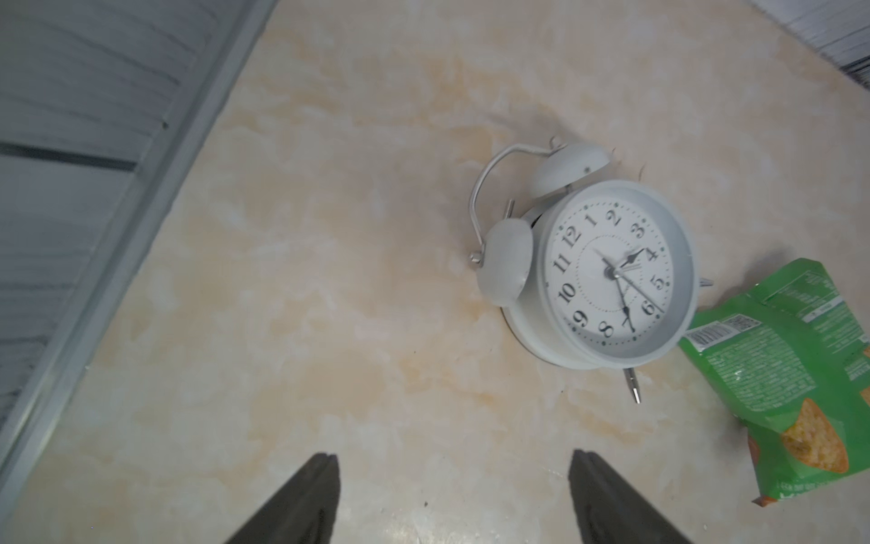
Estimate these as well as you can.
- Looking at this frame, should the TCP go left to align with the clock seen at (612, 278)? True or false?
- false
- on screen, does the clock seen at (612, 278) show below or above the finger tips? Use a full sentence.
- In the shot, the clock seen at (612, 278) is above the finger tips.
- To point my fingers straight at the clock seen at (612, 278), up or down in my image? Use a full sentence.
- In the camera picture, the jaws need to travel toward the clock seen at (612, 278) by going up.
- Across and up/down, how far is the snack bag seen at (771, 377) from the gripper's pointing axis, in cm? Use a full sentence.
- Aligning the claw with the snack bag seen at (771, 377) in gripper coordinates takes 20.9 centimeters to the right and 4.7 centimeters down.
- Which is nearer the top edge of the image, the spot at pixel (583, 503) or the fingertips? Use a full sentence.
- The fingertips are nearer the top of the image than the spot at pixel (583, 503).
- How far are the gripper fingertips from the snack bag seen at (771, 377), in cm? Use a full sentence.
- The distance from the fingertips to the snack bag seen at (771, 377) is 23.1 centimeters.
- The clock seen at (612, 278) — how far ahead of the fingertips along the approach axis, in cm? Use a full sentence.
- The fingertips would come level with the clock seen at (612, 278) after a forward move of 10.0 centimeters.
